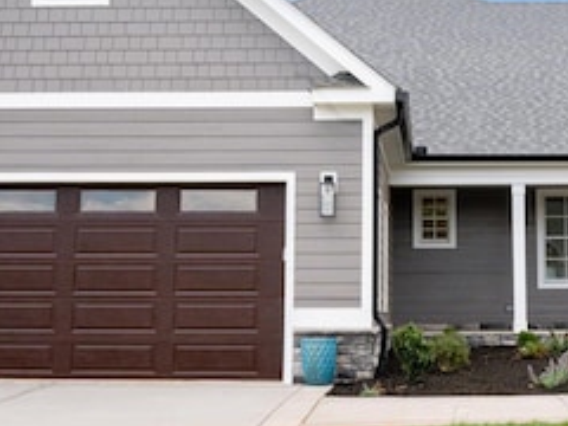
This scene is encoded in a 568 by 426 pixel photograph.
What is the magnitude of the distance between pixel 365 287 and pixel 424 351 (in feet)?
3.70

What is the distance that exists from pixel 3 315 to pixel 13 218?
1092mm

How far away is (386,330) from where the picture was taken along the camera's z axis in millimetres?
13854

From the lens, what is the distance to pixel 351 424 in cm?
909

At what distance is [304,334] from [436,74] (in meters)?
8.10

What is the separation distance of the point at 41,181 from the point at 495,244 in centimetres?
770

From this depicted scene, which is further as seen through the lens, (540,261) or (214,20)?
(540,261)

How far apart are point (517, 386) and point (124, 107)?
212 inches

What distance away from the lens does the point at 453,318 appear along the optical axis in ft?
56.9

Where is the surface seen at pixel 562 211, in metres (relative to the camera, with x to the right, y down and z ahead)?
(4.51, 0.00, 17.27)

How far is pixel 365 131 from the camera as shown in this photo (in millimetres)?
12141

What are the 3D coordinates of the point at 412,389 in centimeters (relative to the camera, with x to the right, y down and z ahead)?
(135, 183, 1138)

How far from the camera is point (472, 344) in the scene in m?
15.4

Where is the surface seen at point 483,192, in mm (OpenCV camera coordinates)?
(3259, -316, 17461)

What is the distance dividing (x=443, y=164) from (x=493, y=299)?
8.28 ft

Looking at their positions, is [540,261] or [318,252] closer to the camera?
[318,252]

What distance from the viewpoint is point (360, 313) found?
12.0 meters

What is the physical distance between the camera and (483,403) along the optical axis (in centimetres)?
1015

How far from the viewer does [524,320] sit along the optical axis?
15692 millimetres

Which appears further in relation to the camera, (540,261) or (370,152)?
(540,261)

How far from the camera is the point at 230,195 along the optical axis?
41.2 feet
